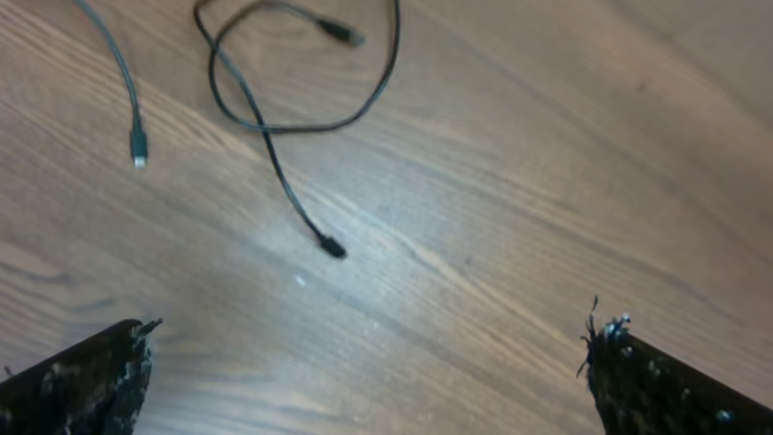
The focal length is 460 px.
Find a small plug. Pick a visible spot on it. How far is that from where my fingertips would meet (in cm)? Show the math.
Where the fingertips would meet: pixel (371, 347), depth ≈ 9.5 cm
Small plug: pixel (343, 34), depth ≈ 43.3 cm
Forward = object depth − fingertip depth = 43.3 − 9.5 = 33.8 cm
Right of the fingertips ≈ -2.9 cm
Down from the fingertips ≈ -18.0 cm
Straight-line distance = √(forward² + right² + down²) = √(33.8² + (-2.9)² + (-18.0)²) = 38.4 cm
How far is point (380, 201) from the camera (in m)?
0.425
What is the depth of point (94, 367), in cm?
7.8
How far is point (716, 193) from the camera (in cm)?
54.1
